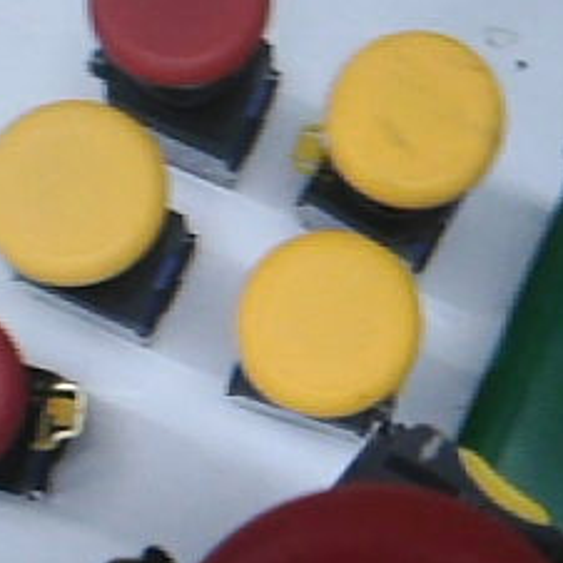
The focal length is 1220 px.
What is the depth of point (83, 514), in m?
0.308
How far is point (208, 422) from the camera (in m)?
0.315
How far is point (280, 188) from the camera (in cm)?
32.6
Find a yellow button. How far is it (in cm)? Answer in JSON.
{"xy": [73, 188], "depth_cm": 24.4}
